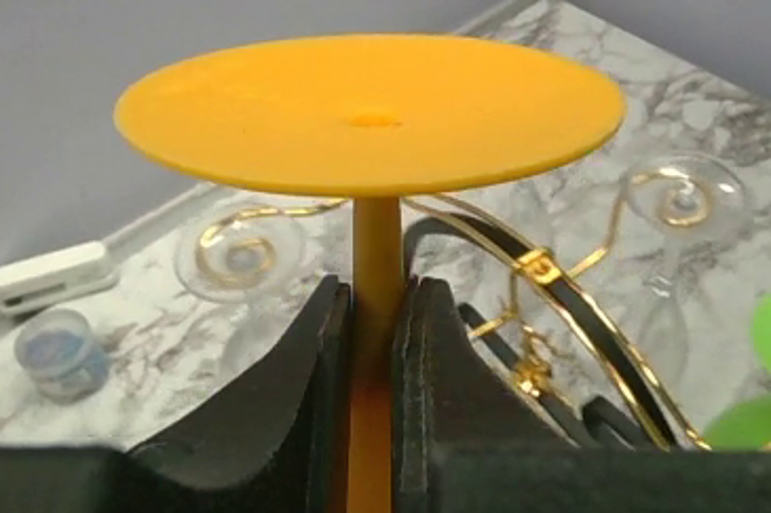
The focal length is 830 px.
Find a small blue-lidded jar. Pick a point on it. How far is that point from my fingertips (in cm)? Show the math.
Where the fingertips would meet: at (383, 298), depth ≈ 14.9 cm
Small blue-lidded jar: at (62, 353), depth ≈ 65.6 cm
Ahead = object depth − fingertip depth = 65.6 − 14.9 = 50.7 cm
Right of the fingertips ≈ -28.1 cm
Down from the fingertips ≈ 10.8 cm
Straight-line distance = √(ahead² + right² + down²) = √(50.7² + (-28.1)² + 10.8²) = 59.0 cm
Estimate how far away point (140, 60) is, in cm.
73.1
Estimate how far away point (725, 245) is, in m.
0.783
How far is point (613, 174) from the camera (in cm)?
85.2
